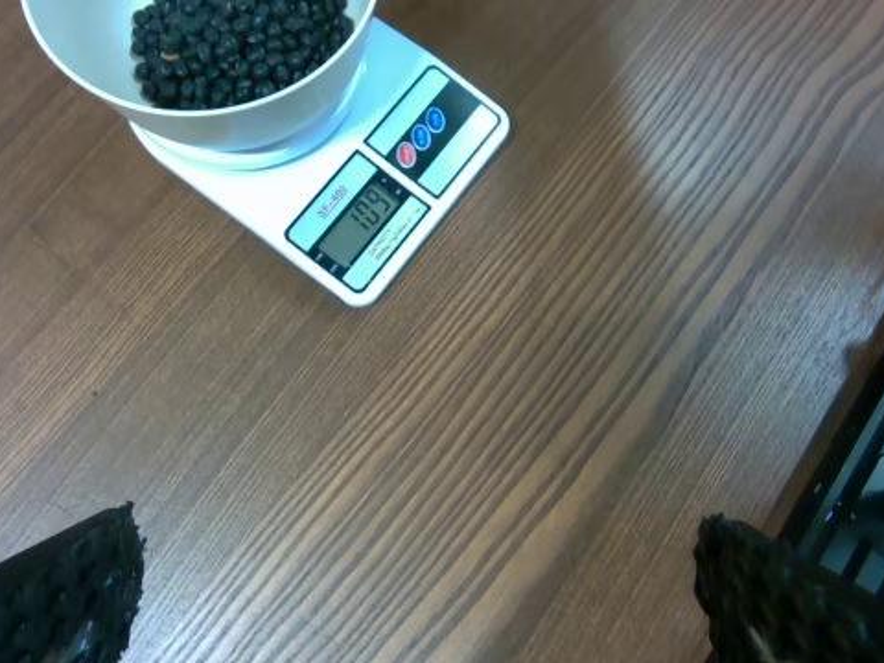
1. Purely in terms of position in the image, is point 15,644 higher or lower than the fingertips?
lower
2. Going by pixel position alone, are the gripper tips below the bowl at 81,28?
yes
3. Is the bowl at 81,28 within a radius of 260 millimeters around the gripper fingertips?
no
